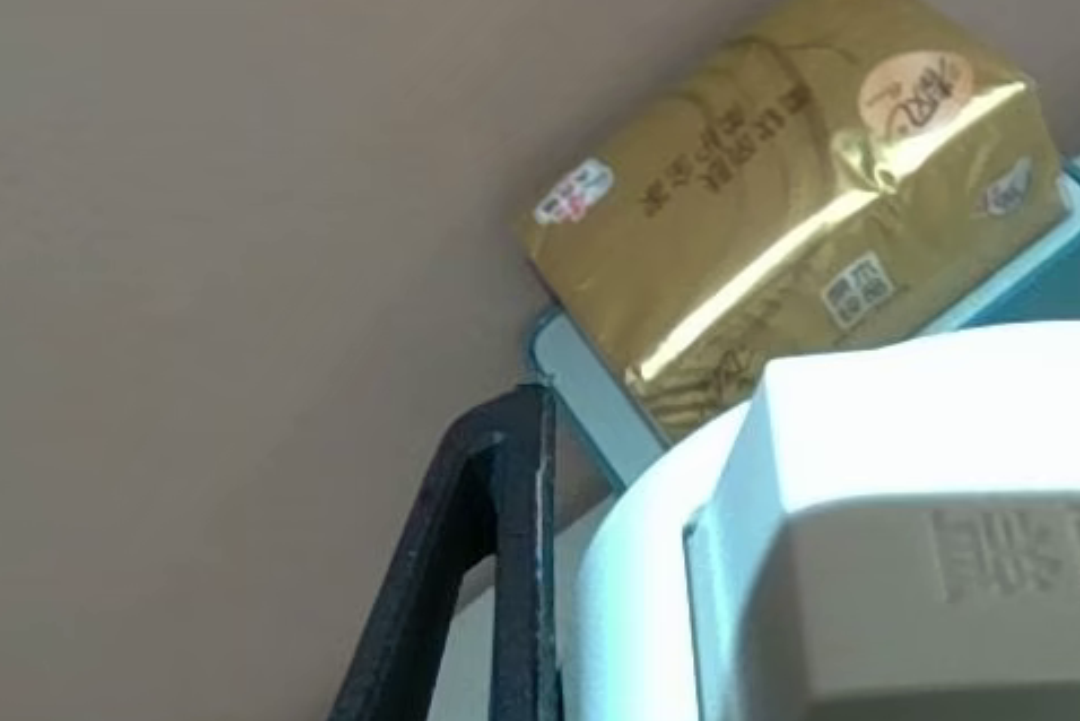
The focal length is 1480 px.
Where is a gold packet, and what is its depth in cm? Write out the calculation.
Location: (798, 190)
Opposite edges: (584, 340), (1007, 62)
Size in the image = √((1007 − 584)² + (340 − 62)²) = 506 px
True size ≈ 13.7 cm
Depth = focal length × true size / size in the image = 1480 × 13.7 / 506 = 40.1 cm
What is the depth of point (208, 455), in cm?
50.1
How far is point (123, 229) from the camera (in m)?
0.428
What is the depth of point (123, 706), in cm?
56.2
